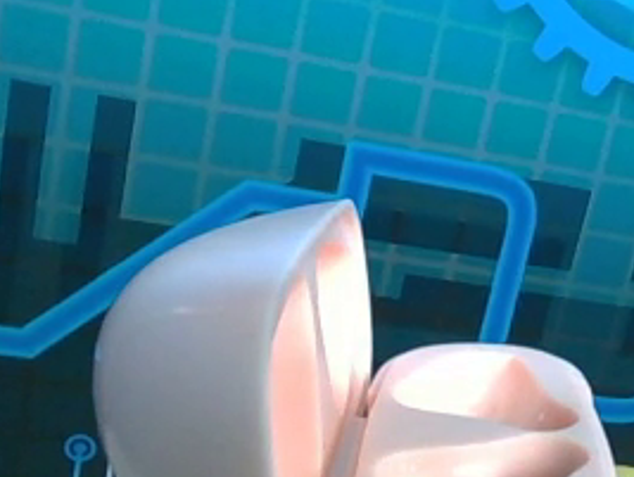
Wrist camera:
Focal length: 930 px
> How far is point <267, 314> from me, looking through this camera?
approximately 6.1 cm
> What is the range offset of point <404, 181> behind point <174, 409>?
approximately 47.1 cm
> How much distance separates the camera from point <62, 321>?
approximately 54.8 cm
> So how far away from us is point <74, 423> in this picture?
approximately 56.8 cm
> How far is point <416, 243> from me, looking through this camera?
approximately 54.3 cm
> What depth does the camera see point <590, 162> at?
approximately 53.2 cm
